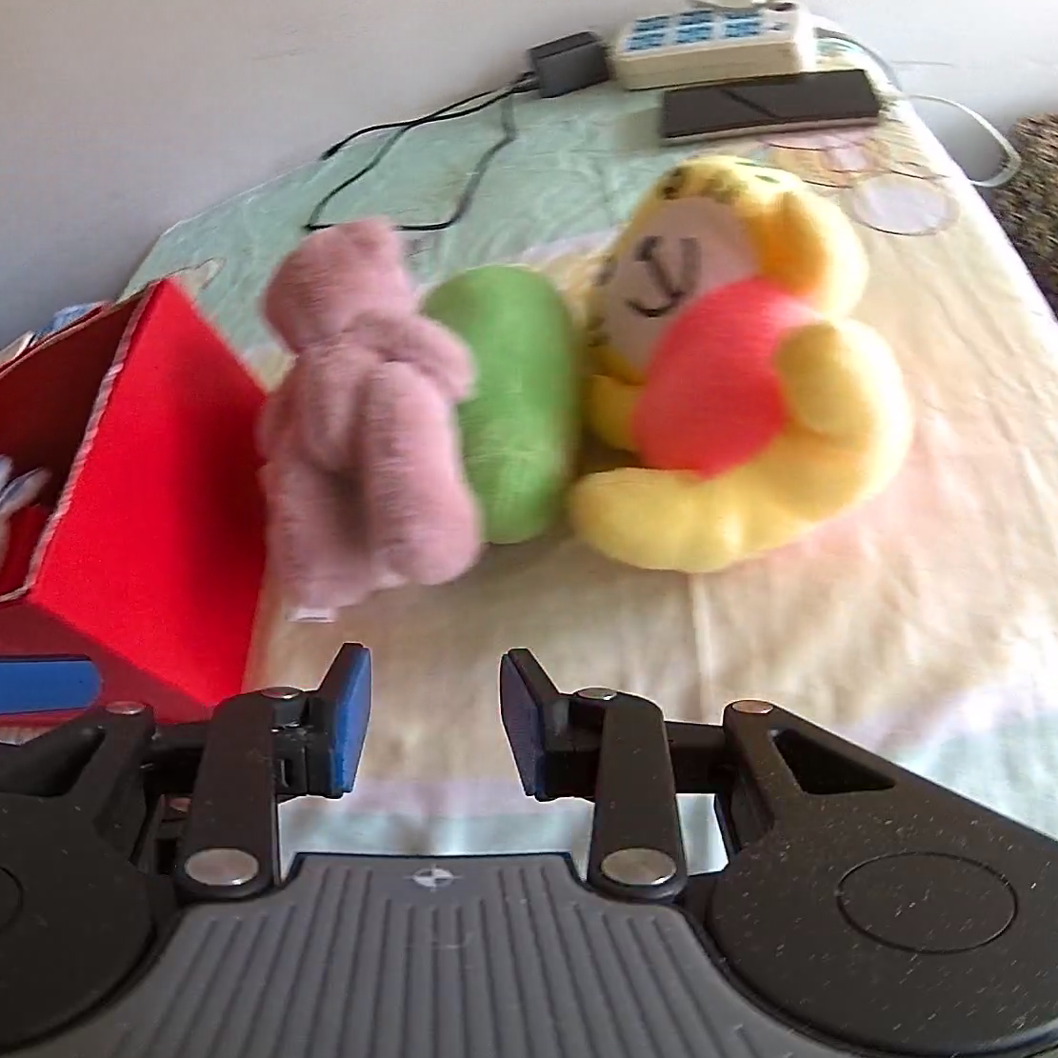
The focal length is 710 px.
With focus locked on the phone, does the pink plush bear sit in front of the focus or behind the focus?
in front of the focus
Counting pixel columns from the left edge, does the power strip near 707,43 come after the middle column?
yes
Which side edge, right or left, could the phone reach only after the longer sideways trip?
left
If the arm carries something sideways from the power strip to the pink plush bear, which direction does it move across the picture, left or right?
left
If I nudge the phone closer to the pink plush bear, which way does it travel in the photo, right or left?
left
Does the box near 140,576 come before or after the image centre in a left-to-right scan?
before
